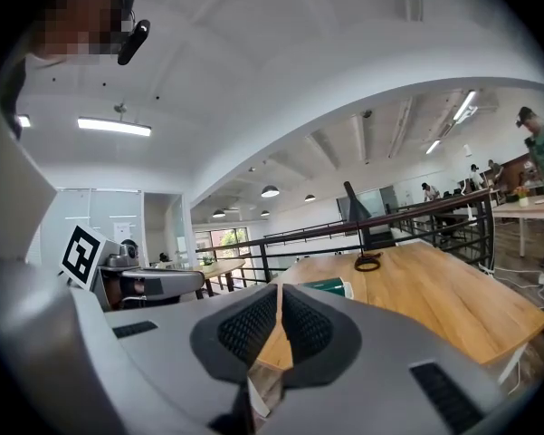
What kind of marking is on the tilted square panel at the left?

A black and white square-patterned marker

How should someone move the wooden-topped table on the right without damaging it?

Clear the top, then lift it with two people.

How much distance separates the camera from the point at (335, 286)? Answer in feet.

In this image, the depth of the point at (335, 286) is roughly 1.3ft.

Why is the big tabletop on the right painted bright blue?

It isn't blue; it's a light wood colour.

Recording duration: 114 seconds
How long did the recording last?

The recording lasted 114 seconds.

